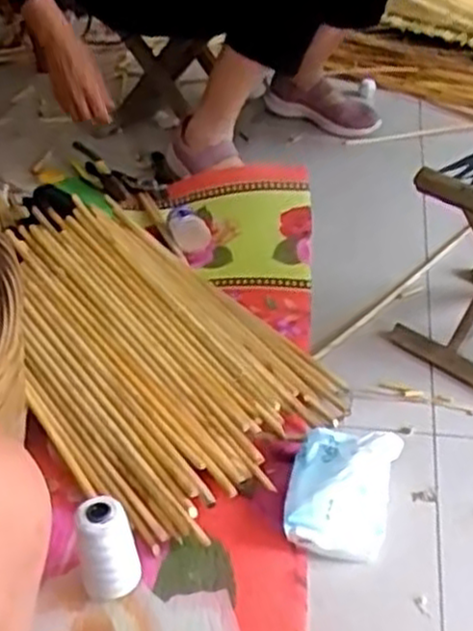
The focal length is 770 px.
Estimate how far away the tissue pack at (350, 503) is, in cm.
82.5
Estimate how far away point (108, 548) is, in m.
0.711
